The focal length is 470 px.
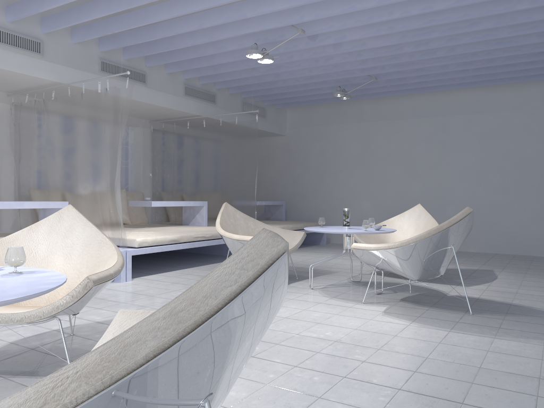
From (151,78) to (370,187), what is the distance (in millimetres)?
4093

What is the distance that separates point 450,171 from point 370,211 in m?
1.48

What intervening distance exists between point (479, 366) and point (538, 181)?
18.0 ft

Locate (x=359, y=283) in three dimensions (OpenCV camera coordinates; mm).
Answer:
(832, 757, 4458)

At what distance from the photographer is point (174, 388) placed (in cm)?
67

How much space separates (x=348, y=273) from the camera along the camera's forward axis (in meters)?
5.05

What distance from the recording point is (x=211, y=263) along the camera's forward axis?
18.9ft

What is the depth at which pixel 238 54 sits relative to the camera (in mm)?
5631

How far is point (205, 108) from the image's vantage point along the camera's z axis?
697 centimetres

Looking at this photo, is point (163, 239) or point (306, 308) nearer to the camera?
point (306, 308)

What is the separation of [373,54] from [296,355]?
13.4ft

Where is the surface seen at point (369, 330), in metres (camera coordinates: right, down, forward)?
(0.60, 0.77, 2.88)

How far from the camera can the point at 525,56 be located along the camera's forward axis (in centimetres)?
559

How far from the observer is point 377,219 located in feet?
26.6

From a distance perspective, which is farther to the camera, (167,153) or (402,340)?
(167,153)

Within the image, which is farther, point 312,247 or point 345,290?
point 312,247

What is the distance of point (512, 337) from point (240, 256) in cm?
265

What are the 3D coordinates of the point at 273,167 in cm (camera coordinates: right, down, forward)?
(3, -72, 919)

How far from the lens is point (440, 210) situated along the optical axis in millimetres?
7546

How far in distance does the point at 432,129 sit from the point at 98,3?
211 inches

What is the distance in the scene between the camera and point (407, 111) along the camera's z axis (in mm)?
7811

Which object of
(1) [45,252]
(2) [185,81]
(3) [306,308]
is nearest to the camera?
(1) [45,252]

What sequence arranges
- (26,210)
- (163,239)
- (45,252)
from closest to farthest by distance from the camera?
(45,252), (163,239), (26,210)
